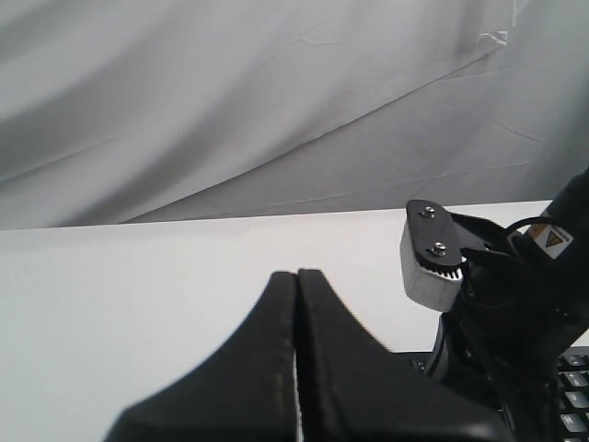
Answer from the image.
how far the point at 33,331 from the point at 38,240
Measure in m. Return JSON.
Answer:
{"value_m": 0.135}
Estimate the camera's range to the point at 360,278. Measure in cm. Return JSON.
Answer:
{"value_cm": 38.0}
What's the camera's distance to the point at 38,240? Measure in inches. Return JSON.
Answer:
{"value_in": 18.8}
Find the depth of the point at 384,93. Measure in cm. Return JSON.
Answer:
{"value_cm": 67.9}
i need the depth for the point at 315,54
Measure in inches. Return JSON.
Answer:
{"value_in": 25.5}
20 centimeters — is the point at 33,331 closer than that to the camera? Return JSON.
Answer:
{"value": false}
